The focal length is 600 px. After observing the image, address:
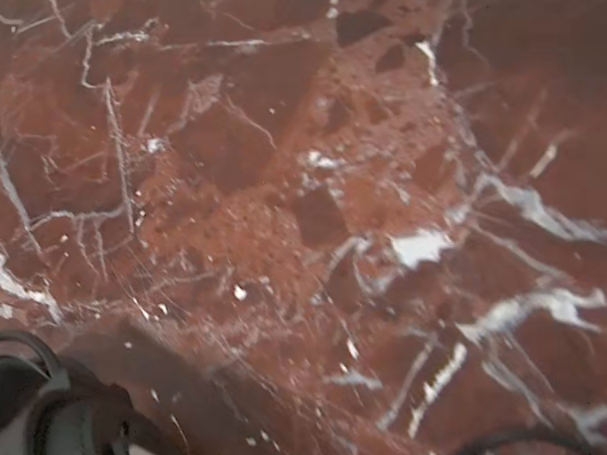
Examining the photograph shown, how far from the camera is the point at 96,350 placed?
11.95 inches

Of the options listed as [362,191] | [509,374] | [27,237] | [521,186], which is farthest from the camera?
[27,237]

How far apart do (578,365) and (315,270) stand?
0.097 meters

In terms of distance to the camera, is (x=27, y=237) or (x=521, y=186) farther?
(x=27, y=237)

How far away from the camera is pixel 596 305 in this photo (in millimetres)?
236

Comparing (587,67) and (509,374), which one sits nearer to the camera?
(509,374)

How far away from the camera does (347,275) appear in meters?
0.272

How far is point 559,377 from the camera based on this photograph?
0.748ft

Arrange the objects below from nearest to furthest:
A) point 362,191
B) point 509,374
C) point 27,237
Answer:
point 509,374
point 362,191
point 27,237

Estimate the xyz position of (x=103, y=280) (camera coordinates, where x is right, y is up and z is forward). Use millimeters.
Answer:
(-113, -28, 326)

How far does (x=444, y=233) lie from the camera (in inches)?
10.51

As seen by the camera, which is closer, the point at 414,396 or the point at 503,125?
the point at 414,396

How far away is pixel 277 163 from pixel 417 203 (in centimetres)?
7.3

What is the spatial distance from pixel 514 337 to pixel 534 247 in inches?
1.30

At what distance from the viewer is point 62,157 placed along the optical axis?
39.9cm

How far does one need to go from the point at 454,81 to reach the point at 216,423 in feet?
0.577

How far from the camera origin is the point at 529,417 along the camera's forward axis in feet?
0.738

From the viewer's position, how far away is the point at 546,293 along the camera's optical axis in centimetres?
24.3

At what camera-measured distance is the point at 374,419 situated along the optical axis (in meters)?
0.240

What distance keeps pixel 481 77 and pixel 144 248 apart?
0.576 feet

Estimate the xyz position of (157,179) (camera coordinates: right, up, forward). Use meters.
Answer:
(-0.086, 0.026, 0.348)

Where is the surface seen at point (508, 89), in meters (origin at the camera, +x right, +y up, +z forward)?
(0.078, 0.053, 0.289)

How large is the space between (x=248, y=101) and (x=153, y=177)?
0.068 meters
